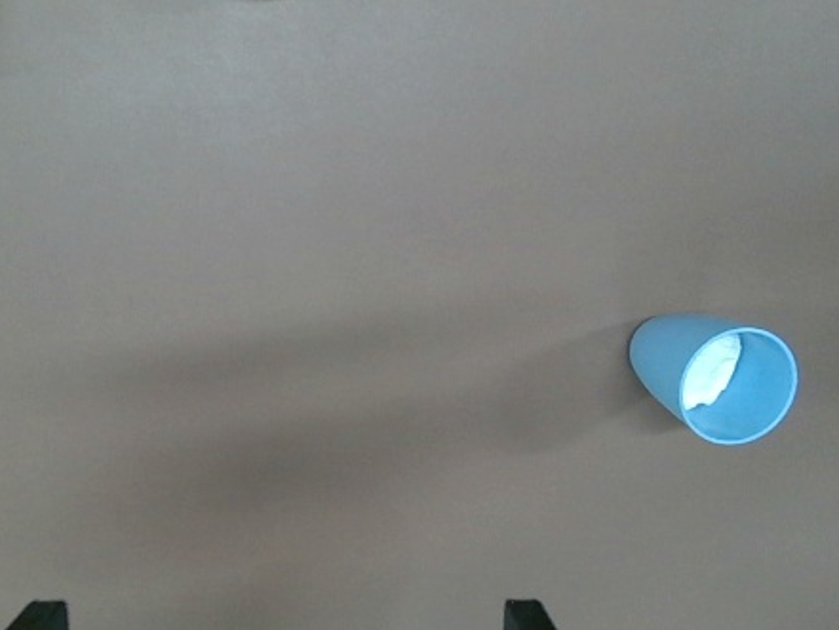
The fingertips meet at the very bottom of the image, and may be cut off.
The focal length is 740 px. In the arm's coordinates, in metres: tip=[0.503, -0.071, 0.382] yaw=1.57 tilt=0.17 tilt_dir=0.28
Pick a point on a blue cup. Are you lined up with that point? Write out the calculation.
Blue cup: pixel (754, 404)
Where the gripper would land: (294, 289)
Offset right in the picture ≈ 0.310 m
Offset up in the picture ≈ -0.074 m
Picture right, in the arm's axes = (cos(yaw), sin(yaw)) = (cos(1.57), sin(1.57)) = (0.001, 1.000)
Picture up, in the arm's axes = (-sin(yaw), cos(yaw)) = (-1.000, 0.001)
Move = offset right · picture right + offset up · picture up = 0.310 · (0.001, 1.000) + (-0.074) · (-1.000, 0.001) = (0.074, 0.310) m
Goal = tip + move = (0.503, -0.071) + (0.074, 0.310) = (0.577, 0.239) m
Length of the move = √(0.074² + 0.310²) = 0.319 m
Lined up (within 0.02 m)? 0.319 ≥ 0.02, so no
